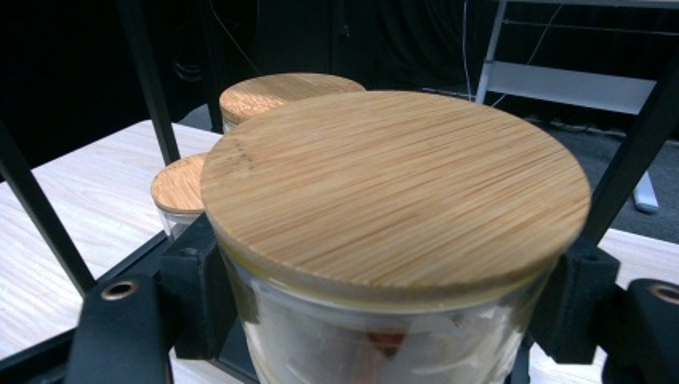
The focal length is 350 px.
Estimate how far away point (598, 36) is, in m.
1.526
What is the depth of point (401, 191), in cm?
6.4
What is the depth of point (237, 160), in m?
0.072
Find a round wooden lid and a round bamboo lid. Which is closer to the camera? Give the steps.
Round wooden lid: at (397, 196), depth ~ 6.3 cm
Round bamboo lid: at (175, 186), depth ~ 21.5 cm
Depths: 6.3 < 21.5
Closer to the camera: round wooden lid
